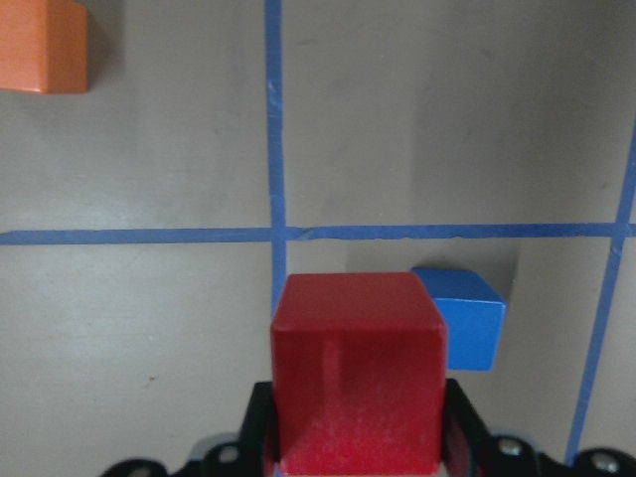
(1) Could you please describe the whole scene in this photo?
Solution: A dark gripper holds a red block above a pale grey surface marked with lines of blue tape. A blue block sits on the surface just behind the held one, and part of an orange block shows in the top left corner.
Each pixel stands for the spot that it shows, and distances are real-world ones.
(2) distance from the point at (314,316) to the point at (144,357)?
Solution: 24.6 centimetres
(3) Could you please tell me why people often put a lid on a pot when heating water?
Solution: A lid keeps heat and steam in, so the water boils sooner.
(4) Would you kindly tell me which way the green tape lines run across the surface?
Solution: The tape lines are actually blue, and they run both across and up and down the picture.
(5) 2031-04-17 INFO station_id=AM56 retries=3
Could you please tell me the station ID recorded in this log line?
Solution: AM56
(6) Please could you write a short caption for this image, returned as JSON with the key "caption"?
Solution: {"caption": "A gripper holding a block over a taped grid"}
